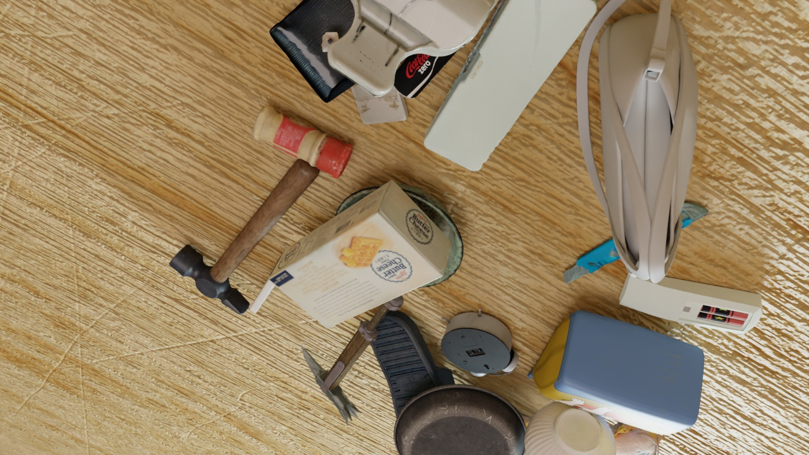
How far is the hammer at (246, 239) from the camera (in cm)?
77.3
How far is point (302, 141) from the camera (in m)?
0.622
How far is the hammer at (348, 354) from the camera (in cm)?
83.4
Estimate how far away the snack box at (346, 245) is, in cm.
67.6
